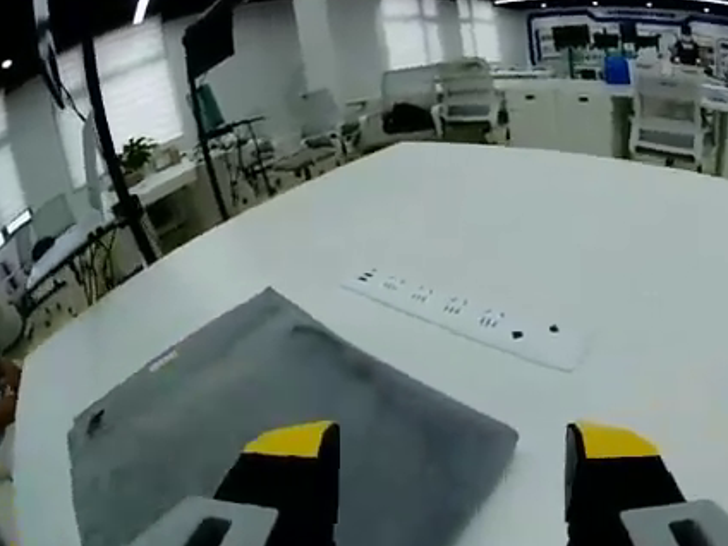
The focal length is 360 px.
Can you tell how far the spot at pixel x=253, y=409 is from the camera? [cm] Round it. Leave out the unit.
30
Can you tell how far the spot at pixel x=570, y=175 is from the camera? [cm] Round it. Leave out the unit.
58
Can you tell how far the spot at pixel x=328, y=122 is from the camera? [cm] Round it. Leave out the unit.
322
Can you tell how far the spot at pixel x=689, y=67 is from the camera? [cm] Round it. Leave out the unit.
159
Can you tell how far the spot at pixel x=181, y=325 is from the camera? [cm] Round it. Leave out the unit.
45
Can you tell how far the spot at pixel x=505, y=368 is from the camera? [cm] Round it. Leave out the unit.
27
